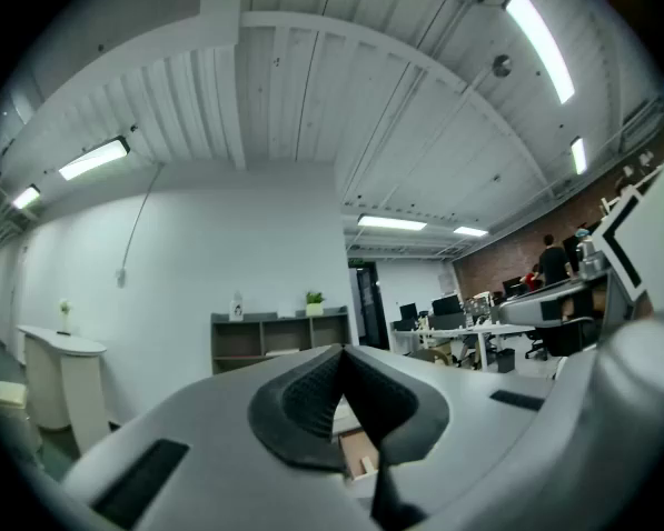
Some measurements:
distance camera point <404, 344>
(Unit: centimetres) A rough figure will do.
I'd estimate 369 centimetres.

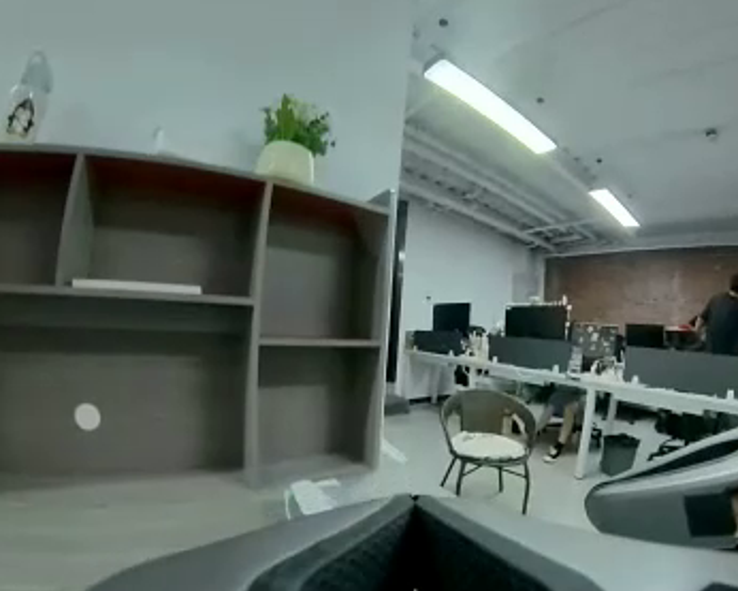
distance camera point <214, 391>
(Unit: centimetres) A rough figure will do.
I'd estimate 57 centimetres.

